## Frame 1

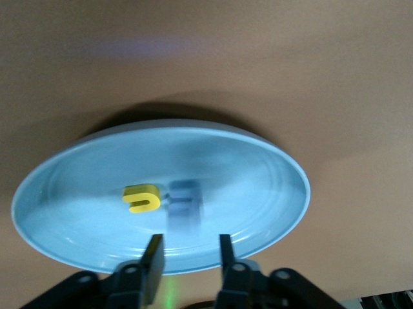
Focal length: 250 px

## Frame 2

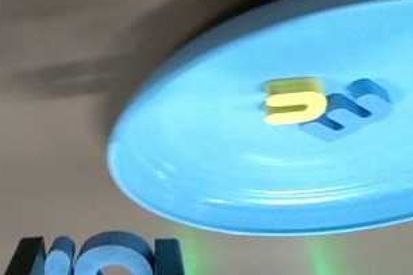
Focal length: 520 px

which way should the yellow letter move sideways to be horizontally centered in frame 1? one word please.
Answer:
Right.
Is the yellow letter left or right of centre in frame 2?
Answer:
Right.
